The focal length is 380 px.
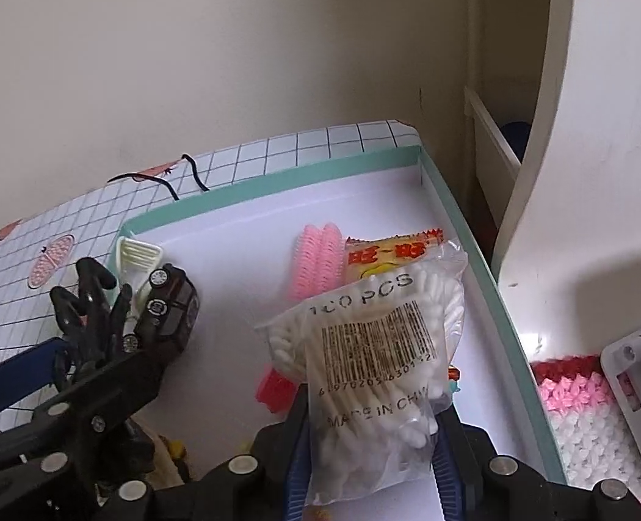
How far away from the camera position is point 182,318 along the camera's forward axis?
0.648 ft

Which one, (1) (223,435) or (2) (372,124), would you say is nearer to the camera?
(1) (223,435)

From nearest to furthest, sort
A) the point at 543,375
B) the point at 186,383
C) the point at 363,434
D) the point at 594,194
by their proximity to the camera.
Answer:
the point at 363,434 → the point at 594,194 → the point at 543,375 → the point at 186,383

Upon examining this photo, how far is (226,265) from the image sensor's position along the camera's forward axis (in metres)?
0.248

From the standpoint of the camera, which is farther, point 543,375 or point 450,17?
point 450,17

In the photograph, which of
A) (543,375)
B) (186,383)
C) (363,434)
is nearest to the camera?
(363,434)

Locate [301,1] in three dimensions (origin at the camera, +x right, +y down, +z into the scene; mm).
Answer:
(-27, -258, 309)

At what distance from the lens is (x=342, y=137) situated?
0.340 metres

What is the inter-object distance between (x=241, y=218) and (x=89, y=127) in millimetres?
293

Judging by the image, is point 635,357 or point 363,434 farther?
point 635,357

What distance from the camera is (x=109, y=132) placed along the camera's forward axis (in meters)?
0.393

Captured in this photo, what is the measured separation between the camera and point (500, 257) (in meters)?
0.161

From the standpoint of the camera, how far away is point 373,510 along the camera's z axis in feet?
0.442

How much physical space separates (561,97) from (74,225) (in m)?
0.440

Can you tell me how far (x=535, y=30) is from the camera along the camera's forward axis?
0.287 meters

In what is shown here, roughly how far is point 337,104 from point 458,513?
0.402 metres

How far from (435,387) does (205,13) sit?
1.278 feet

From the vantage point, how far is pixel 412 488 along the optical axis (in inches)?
5.42

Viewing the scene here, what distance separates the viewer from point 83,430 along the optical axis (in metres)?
0.092

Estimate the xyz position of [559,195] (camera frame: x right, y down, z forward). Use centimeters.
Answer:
(9.2, -2.7, 12.3)

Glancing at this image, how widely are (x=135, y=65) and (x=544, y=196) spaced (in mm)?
414

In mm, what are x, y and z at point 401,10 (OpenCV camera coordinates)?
(71, -254, 310)

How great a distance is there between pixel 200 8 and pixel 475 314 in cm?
37.4
